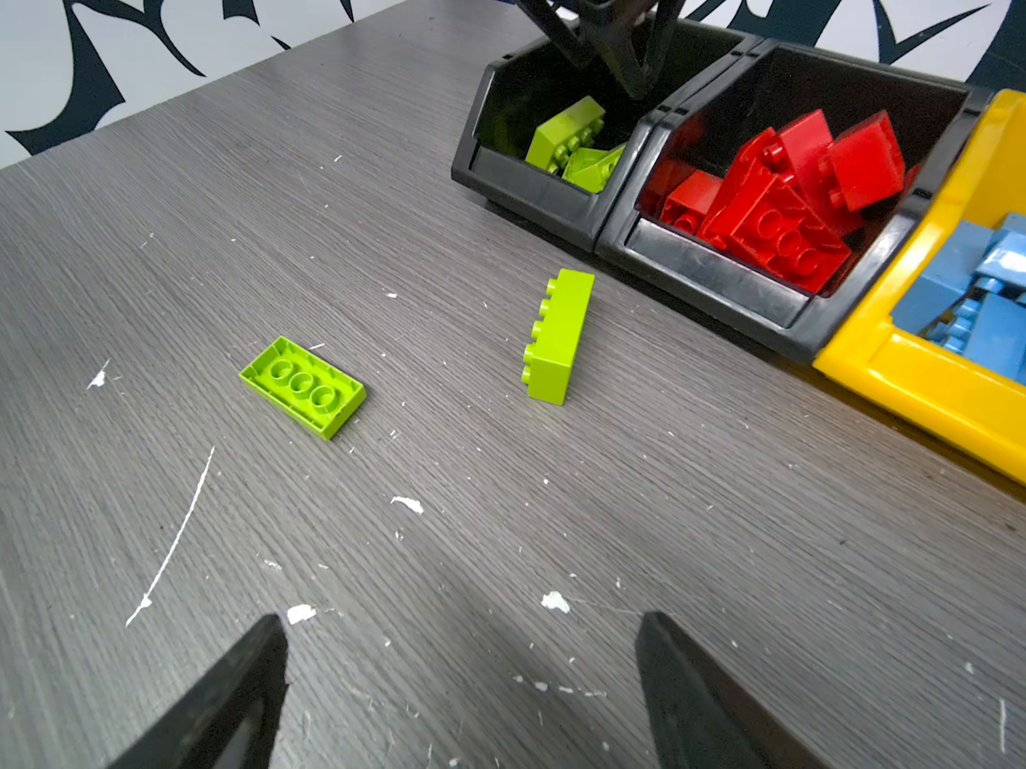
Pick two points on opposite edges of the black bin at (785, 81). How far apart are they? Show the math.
Real size ≈ 12.3 cm
Edges: (673, 107), (908, 234)
Size in the image = sqrt((908 - 673)^2 + (234 - 107)^2) = 267 px
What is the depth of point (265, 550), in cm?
19.6
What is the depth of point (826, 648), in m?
0.164
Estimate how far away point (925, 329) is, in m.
0.233
